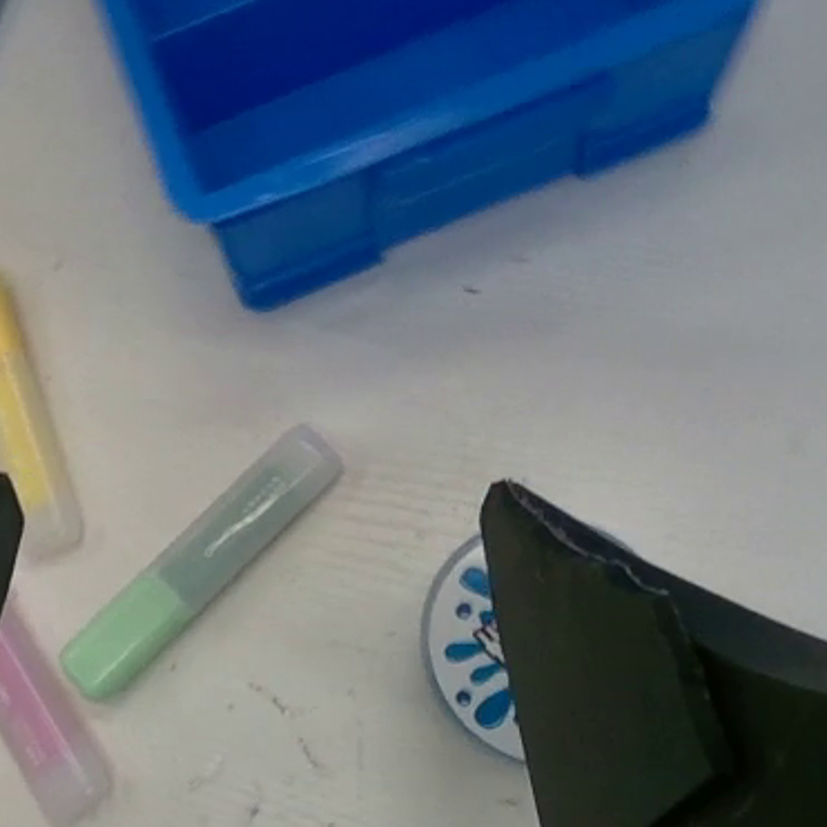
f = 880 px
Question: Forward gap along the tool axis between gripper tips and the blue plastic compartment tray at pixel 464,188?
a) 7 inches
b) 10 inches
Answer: a

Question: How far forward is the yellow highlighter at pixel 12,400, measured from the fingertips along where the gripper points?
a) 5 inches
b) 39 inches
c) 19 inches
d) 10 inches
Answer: a

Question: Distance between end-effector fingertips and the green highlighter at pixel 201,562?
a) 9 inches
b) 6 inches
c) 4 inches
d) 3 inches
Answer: b

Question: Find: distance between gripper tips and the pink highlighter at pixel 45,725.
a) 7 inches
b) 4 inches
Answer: a

